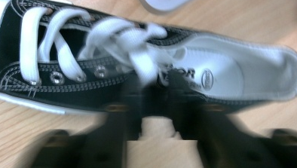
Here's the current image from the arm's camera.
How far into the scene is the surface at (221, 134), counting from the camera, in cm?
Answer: Depth: 6.1 centimetres.
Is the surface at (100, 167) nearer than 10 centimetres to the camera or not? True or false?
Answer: True
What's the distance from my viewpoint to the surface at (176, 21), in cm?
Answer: About 17.0 centimetres.
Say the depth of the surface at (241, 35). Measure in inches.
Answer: Around 7.2 inches.
